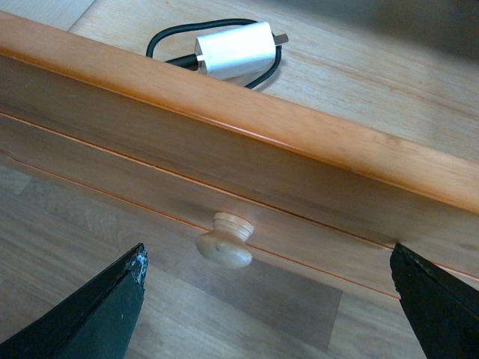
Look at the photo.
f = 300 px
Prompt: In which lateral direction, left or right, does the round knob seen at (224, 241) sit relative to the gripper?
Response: left

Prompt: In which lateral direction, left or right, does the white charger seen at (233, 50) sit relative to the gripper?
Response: left

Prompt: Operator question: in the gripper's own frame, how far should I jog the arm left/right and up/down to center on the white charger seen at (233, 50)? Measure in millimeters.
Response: left 12, then up 50

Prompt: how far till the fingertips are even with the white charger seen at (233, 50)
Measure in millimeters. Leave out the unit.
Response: 114

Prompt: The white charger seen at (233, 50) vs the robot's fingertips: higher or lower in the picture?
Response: higher

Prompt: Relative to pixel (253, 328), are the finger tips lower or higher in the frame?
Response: higher

